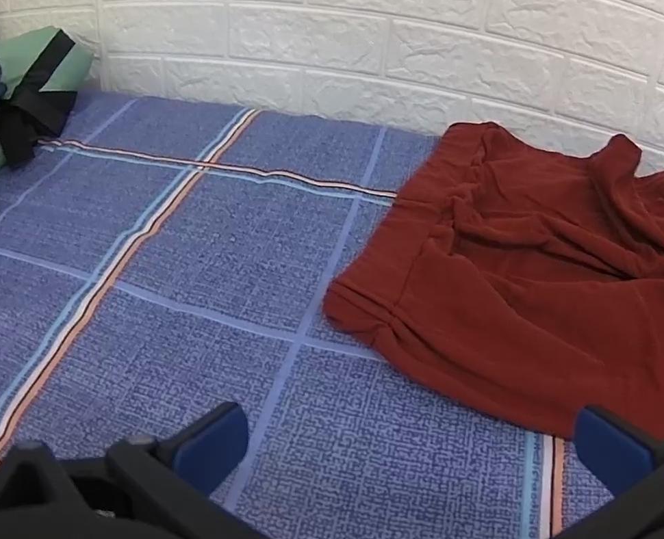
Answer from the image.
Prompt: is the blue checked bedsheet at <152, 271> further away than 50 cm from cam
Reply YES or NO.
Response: NO

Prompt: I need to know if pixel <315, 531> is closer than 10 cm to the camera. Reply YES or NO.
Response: NO

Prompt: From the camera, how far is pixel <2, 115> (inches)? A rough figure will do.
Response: 18 in

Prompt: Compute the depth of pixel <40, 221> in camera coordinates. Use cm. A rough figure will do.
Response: 41 cm

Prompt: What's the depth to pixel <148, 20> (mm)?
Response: 606 mm

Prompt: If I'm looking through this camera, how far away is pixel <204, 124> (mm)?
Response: 545 mm

